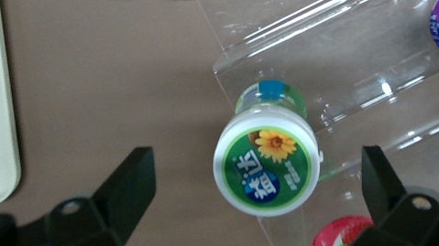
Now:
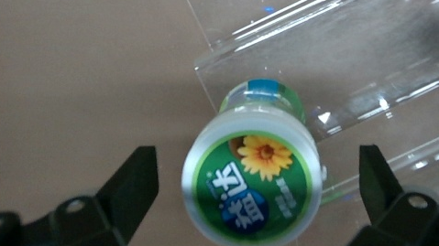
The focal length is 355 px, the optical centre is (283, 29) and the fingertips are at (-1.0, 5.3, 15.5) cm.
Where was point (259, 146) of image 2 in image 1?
[271, 137]
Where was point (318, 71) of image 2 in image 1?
[317, 72]
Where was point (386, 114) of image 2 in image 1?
[376, 106]
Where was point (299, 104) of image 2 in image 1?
[301, 101]
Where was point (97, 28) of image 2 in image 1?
[124, 35]
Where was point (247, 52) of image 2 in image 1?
[257, 58]
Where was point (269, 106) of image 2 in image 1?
[278, 106]
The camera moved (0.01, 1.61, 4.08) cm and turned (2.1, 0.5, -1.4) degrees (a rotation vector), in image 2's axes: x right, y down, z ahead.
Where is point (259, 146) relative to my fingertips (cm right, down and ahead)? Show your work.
In image 1: (271, 137)
Lens distortion: small
Corrected for the turn = (271, 137) rotated by (-2.1, -0.5, 1.4) degrees = (265, 151)
Parallax in x = 265 - 259 = 6 px, too small to triangulate
Depth by eye ≈ 13.2 cm
Right of the camera = (x - centre x) × depth / focal length = (259 - 283) × 13.2 / 355 = -0.9 cm
Down from the camera = (y - centre y) × depth / focal length = (146 - 29) × 13.2 / 355 = 4.4 cm
From the fingertips = (right, down, depth) - fingertips = (-0.9, 4.4, 13.2) - (-1.0, 5.3, 15.5) = (0.1, -0.9, -2.3) cm
Would closing now pinch that exact spot? maybe
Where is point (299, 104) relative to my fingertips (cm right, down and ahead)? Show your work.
In image 1: (301, 101)
Lens distortion: small
Corrected for the turn = (301, 101) rotated by (-2.1, -0.5, 1.4) degrees = (296, 115)
Parallax in y = 115 - 104 = 11 px
Pixels from centre = 115 - 29 = 86 px
Depth = (focal length × move down - pixels from centre × move ahead) / parallax = (355 × 1.61 - 86 × 4.08) / 11 = (571.55 - 350.88) / 11 = 220.67 / 11 = 20.1 cm
Right of the camera = (x - centre x) × depth / focal length = (299 - 283) × 20.1 / 355 = 0.9 cm
Down from the camera = (y - centre y) × depth / focal length = (104 - 29) × 20.1 / 355 = 4.2 cm
From the fingertips = (right, down, depth) - fingertips = (0.9, 4.2, 20.1) - (-1.0, 5.3, 15.5) = (1.9, -1.1, 4.6) cm
Would closing now pinch that exact spot? no
